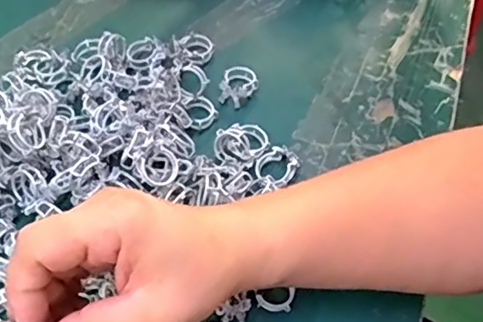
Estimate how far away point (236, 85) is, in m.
0.40
